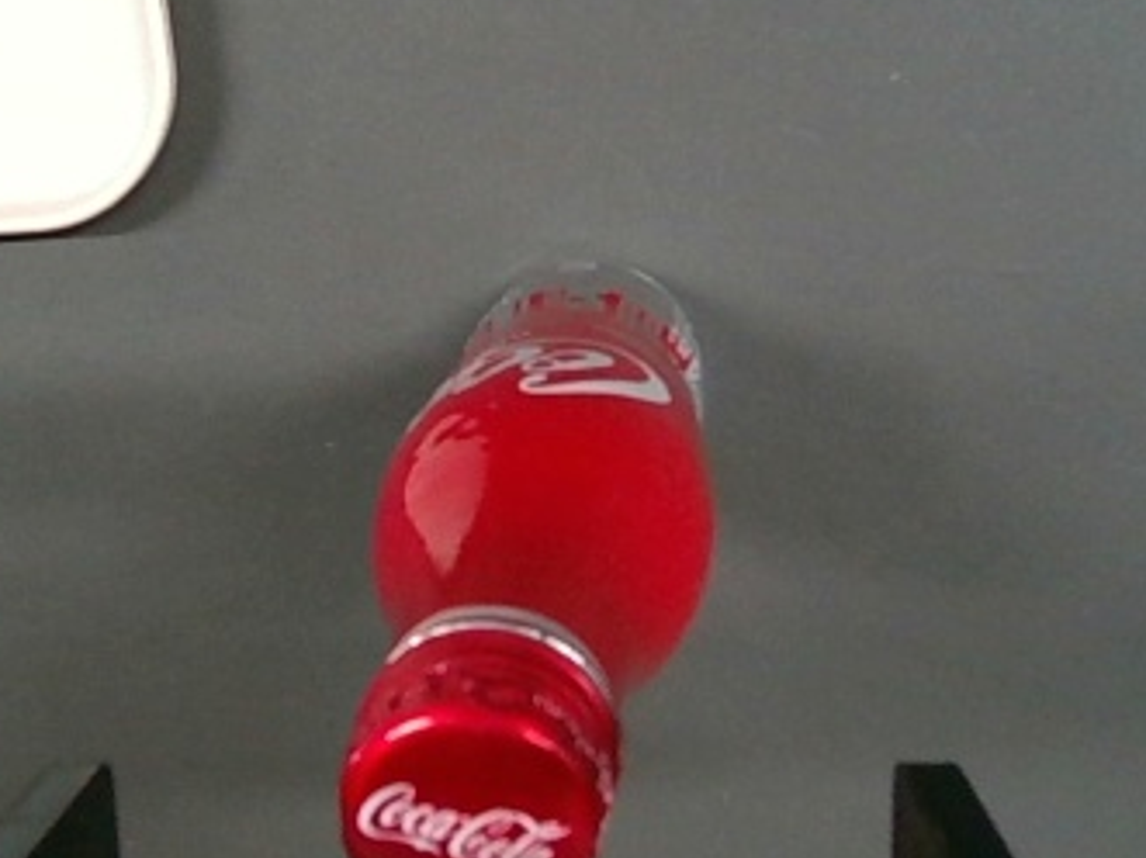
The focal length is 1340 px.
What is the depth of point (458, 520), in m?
0.175
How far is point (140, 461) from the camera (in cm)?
31.6
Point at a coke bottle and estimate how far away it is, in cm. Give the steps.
Pixel: (545, 489)
Edge pixels: (374, 578), (686, 618)
Size in the image = √((686 − 374)² + (618 − 578)²) = 315 px
Real size ≈ 4.3 cm
Distance from the camera = focal length × real size ÷ size in the image = 1340 × 4.3 ÷ 315 = 18.3 cm
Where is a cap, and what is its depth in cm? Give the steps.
Pixel: (482, 749)
Edge pixels: (353, 733), (606, 806)
Size in the image = √((606 − 353)² + (806 − 733)²) = 263 px
Real size ≈ 2.6 cm
Distance from the camera = focal length × real size ÷ size in the image = 1340 × 2.6 ÷ 263 = 13.2 cm
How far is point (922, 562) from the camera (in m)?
0.311
